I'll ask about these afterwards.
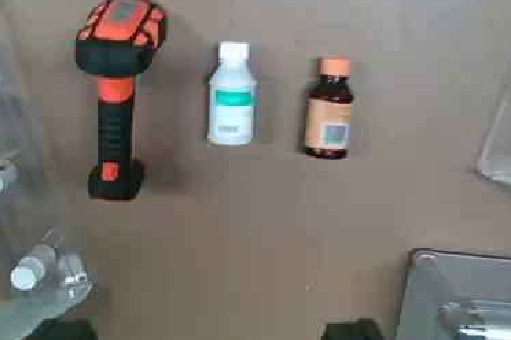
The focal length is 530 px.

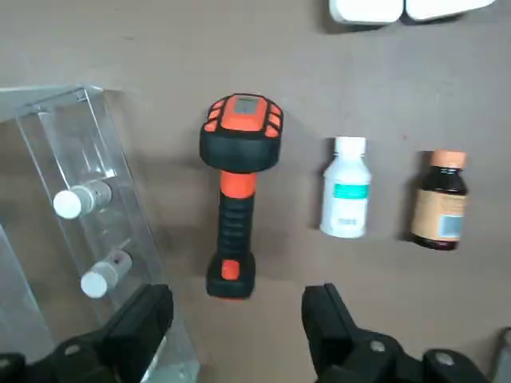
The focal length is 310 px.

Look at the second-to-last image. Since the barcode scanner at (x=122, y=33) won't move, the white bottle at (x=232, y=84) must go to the left in the image to meet it.
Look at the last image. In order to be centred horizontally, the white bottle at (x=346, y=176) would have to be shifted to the left.
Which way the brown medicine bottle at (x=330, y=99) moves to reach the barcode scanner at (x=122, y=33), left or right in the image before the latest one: left.
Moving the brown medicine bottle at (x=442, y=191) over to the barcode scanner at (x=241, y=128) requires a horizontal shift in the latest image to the left.
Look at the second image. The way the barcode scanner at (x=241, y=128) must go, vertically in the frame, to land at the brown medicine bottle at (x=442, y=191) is down.
